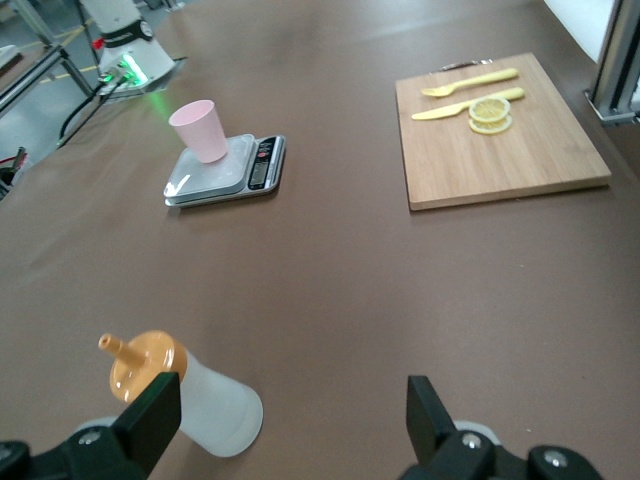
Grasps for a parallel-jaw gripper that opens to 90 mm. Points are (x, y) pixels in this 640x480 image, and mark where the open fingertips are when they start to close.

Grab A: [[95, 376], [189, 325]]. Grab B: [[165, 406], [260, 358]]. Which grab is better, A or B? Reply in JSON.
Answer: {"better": "A", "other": "finger_hits_object"}

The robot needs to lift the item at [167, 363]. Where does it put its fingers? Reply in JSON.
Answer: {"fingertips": [[125, 415], [144, 324]]}

